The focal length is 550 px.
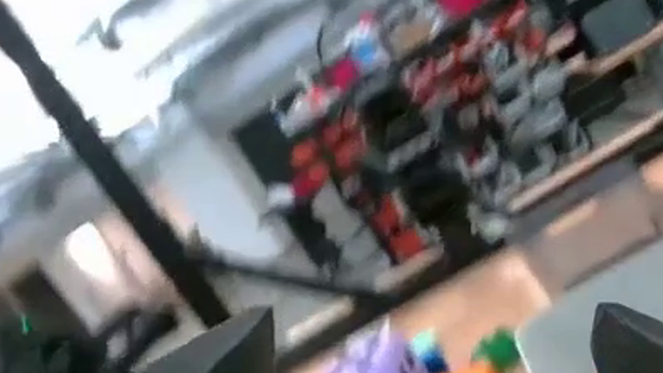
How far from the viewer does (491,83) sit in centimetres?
226.7

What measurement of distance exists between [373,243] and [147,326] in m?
2.04

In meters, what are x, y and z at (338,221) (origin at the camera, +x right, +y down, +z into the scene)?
(0.042, 0.199, 3.019)

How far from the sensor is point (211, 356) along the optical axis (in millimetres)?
80

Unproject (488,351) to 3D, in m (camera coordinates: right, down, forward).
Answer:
(0.140, 0.148, 0.469)

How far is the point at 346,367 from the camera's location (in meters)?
0.47

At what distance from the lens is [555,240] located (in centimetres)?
54.5

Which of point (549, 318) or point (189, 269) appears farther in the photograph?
point (189, 269)

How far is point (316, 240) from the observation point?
133.30 inches

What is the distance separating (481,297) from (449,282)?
0.11 meters

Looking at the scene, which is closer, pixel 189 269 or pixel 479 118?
pixel 479 118

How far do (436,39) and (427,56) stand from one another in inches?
3.21

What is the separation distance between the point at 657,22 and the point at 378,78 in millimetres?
1969

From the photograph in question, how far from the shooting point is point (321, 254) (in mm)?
3374

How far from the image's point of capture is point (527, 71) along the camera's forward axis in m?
2.23

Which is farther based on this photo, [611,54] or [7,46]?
[611,54]

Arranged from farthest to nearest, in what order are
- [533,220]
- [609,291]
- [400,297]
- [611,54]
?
[611,54], [400,297], [533,220], [609,291]

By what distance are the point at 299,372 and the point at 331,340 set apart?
0.06m

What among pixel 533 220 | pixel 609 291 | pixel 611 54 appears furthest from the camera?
pixel 611 54

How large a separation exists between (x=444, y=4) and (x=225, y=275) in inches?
73.13

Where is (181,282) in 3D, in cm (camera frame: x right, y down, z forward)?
(-21.2, 13.8, 79.0)

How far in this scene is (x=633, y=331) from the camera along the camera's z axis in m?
0.09

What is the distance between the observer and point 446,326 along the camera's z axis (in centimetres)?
61.5
